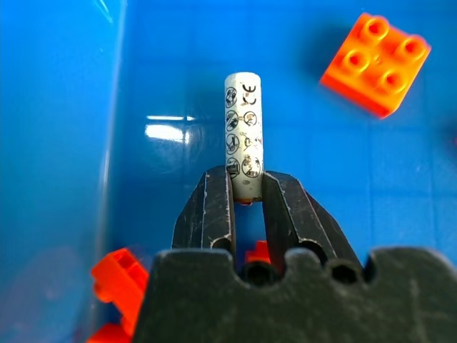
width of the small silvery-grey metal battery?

The true width of the small silvery-grey metal battery is 0.014 meters.

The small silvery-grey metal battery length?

The estimated length of the small silvery-grey metal battery is 0.052 meters.

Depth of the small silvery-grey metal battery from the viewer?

The camera depth at the small silvery-grey metal battery is 0.110 meters.

